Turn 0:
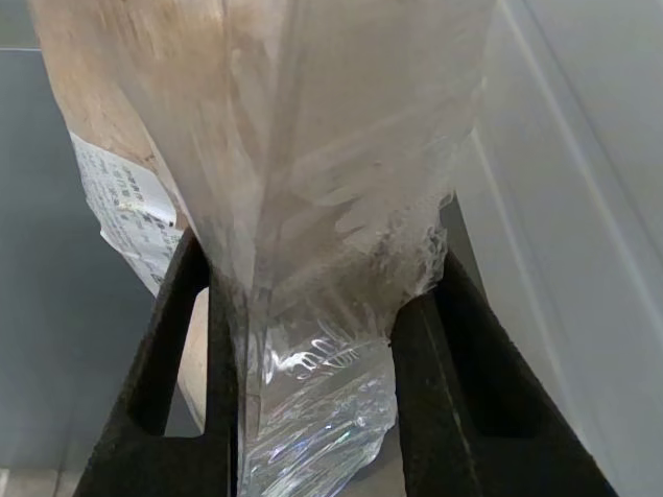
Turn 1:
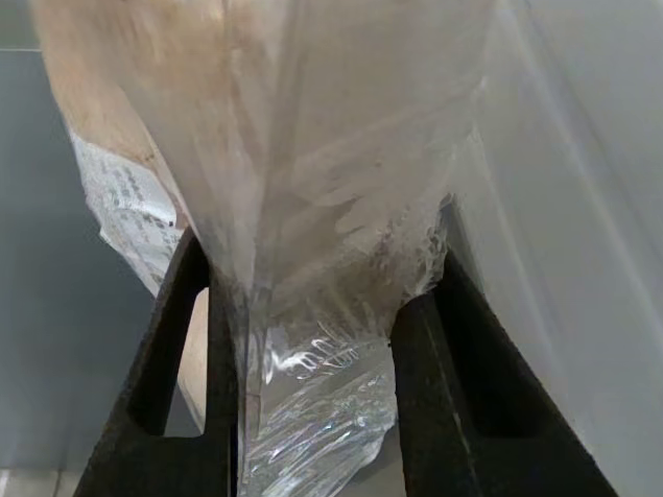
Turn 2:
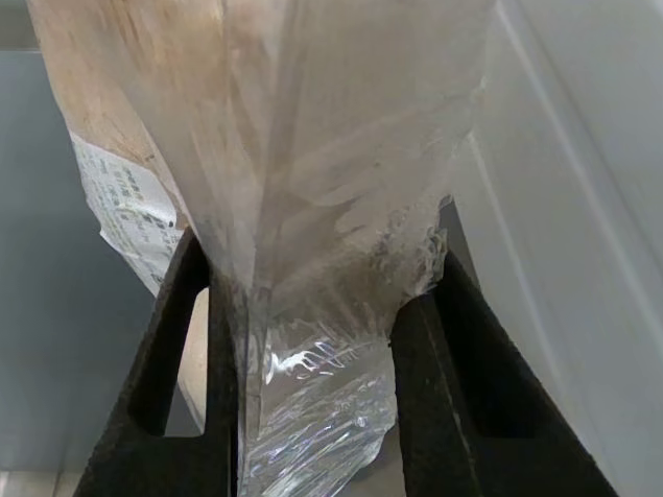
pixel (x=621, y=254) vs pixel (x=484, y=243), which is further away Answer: It's pixel (x=484, y=243).
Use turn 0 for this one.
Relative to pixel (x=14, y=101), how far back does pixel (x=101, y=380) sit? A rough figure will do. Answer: Close to 32 cm.
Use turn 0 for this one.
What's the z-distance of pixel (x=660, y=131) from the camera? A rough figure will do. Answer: 21 cm or so.
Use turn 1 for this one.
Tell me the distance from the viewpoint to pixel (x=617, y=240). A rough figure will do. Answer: 23 cm or so.
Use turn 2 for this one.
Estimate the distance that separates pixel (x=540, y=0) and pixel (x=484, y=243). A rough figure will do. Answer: 11 cm or so.
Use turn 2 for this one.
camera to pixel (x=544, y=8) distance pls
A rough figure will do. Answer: Around 28 cm.
